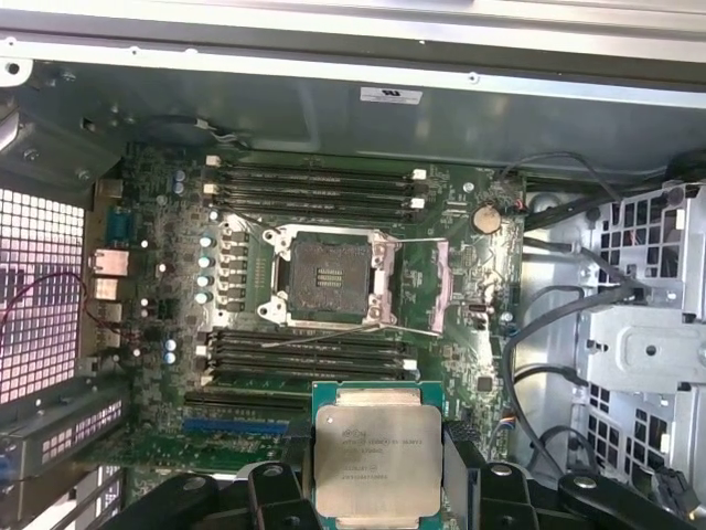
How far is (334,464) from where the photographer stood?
0.470ft

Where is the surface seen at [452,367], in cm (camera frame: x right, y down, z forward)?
(7.5, 7.3, 32.8)

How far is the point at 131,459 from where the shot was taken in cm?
25.9

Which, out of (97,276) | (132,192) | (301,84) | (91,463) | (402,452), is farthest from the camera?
(132,192)

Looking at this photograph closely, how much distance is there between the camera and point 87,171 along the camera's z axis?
0.258 meters

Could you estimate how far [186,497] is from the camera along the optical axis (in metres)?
0.093

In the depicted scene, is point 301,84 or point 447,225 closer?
point 301,84

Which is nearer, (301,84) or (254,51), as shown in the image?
(254,51)

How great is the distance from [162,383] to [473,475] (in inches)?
10.89

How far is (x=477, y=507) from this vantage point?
97 mm

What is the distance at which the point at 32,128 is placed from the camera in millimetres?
199

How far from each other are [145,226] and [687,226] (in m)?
0.358

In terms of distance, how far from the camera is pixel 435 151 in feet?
1.007

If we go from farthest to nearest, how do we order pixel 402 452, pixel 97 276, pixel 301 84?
pixel 97 276
pixel 301 84
pixel 402 452

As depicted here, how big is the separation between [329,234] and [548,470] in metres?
0.241

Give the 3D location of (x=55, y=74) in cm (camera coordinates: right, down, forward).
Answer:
(-13.6, -8.9, 19.7)

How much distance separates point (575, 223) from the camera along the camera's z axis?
348 millimetres

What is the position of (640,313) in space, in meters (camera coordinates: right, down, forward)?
(0.164, 0.024, 0.247)

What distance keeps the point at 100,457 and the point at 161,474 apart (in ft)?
0.249

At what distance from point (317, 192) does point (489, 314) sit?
0.518ft

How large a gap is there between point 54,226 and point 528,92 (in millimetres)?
269

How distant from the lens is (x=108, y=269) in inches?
11.64

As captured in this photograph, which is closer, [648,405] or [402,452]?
[402,452]
